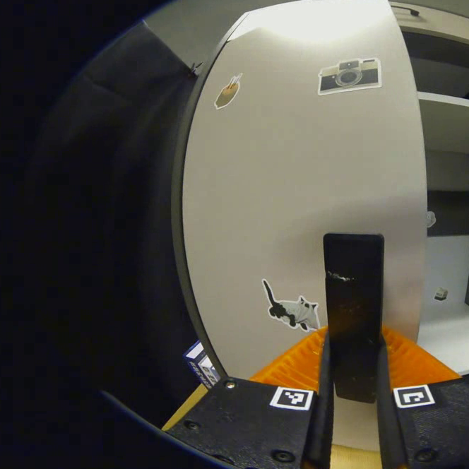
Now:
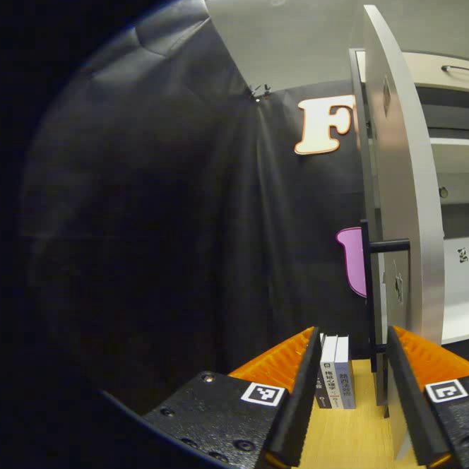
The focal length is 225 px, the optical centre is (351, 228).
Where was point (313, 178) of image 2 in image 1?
hidden
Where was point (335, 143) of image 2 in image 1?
hidden
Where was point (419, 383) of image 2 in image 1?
on the gripper
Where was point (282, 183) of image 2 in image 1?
hidden
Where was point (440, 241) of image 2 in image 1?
moved
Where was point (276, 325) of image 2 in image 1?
hidden
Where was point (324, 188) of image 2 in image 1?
hidden
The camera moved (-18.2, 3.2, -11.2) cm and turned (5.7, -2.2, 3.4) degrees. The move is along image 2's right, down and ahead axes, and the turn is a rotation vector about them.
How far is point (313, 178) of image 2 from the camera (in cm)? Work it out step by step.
Same point in image 1: hidden, so can't triangulate
Depth ≈ 76.5 cm
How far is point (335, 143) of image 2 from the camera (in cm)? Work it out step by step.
Same point in image 1: hidden, so can't triangulate
Depth ≈ 76.2 cm
